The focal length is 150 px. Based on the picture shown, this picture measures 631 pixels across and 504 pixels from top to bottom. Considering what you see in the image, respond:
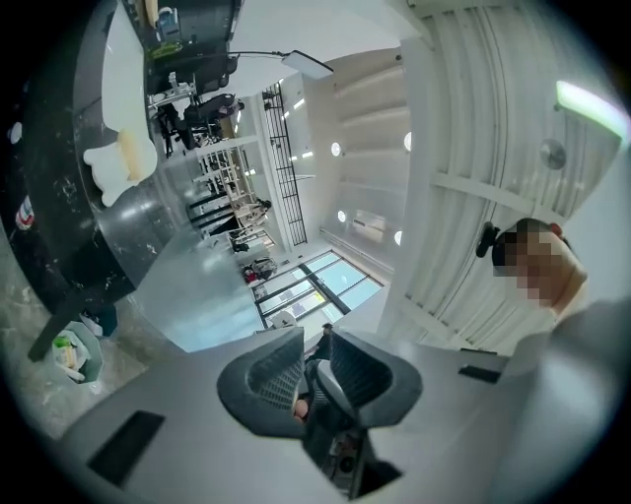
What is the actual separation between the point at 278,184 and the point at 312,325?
19.764 ft

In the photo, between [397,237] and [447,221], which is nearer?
[447,221]

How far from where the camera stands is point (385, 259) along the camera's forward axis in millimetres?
6029

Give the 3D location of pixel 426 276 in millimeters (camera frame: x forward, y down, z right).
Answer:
(1955, 341, 1632)

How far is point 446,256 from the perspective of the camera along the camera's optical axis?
159.3 centimetres

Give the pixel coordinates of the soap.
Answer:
[123, 158]

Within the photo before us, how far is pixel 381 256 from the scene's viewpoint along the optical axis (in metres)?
6.220

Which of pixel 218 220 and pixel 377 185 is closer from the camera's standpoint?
pixel 218 220

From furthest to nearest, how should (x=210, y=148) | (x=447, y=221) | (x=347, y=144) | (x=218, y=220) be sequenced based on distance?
(x=347, y=144) → (x=210, y=148) → (x=218, y=220) → (x=447, y=221)

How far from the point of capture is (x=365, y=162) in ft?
18.744

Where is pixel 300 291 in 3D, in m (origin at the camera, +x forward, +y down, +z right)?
(6.102, 1.607, -0.754)

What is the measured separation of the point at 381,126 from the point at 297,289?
742.5 centimetres

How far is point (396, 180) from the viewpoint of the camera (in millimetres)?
4894

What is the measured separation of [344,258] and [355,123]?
631.8 centimetres

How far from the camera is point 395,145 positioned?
170.78 inches

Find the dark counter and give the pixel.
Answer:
(54, 212)

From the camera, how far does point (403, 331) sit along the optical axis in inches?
109.29

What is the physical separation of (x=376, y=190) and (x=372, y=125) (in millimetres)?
2712

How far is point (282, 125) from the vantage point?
17.380 feet
